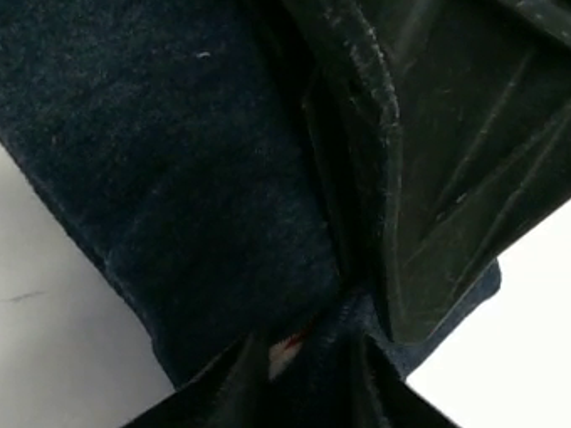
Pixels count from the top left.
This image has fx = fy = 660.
Find the difference in distance from the camera, the surface at (123, 108) versus the surface at (454, 51). Tell me briefly.

Depth difference is 1.3 inches.

Distance from camera to the surface at (0, 26) minus distance to the surface at (482, 19): what is it? Tell me briefly.

1.0 inches, approximately.

need distance the surface at (123, 108) to the surface at (413, 215)
Tell me briefly.

It comes to 2.5 inches.

What distance separates the surface at (182, 249) from the camera? Tell me briefly.

It's about 5.8 inches away.

The surface at (413, 215) vs the surface at (563, 349), which is nearer the lens? Tell me briefly.

I'd say the surface at (413, 215).

